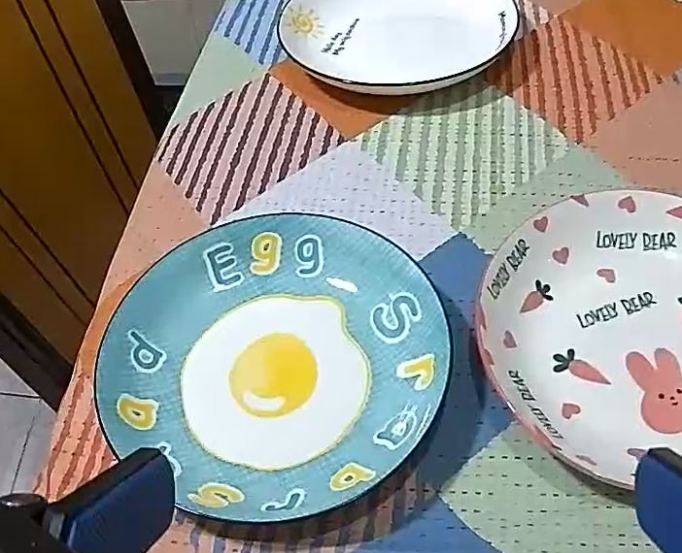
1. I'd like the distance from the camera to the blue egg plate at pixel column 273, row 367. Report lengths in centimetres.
~40.4 centimetres
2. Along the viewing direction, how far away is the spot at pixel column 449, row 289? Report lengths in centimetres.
~43.3 centimetres
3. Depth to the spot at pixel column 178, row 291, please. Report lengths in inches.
~17.0 inches
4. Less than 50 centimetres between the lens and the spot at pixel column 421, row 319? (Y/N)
Y
